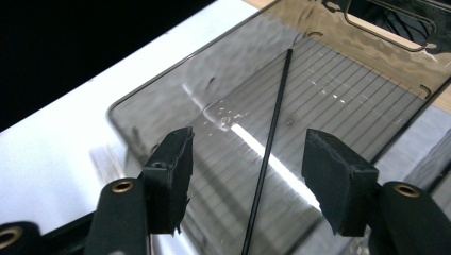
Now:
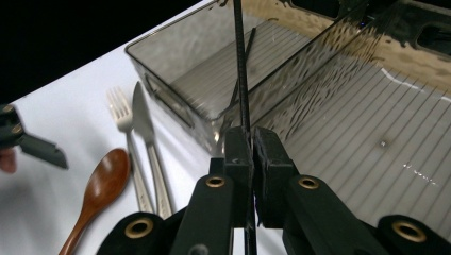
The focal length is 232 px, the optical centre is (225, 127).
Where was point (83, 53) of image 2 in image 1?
[70, 72]
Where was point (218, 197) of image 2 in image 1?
on the gripper
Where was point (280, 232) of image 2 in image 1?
out of view
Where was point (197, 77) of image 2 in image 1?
[212, 125]
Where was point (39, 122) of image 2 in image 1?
[11, 181]
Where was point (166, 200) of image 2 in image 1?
out of view
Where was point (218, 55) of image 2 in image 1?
[241, 91]
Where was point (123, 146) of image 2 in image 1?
hidden
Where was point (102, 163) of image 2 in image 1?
out of view
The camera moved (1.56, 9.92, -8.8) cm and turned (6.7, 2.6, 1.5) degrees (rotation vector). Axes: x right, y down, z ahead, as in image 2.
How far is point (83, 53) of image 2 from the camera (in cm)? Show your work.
Match in image 1: (70, 72)
Lens distortion: small
Corrected for the turn = (70, 72) rotated by (-6.7, -2.6, -1.5) degrees = (57, 103)
Parallax in y = 103 - 53 = 50 px
Pixels from centre = 103 - 127 = -24 px
Depth = (focal length * move down - pixels from centre * move ahead) / parallax = (232 * 9.92 - (-24) * (-8.8)) / 50 = (2301.44 - 211.2) / 50 = 2090.24 / 50 = 41.8 cm
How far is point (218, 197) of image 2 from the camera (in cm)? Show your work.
Match in image 1: it moves with the camera, so can't triangulate
Depth: about 6.2 cm
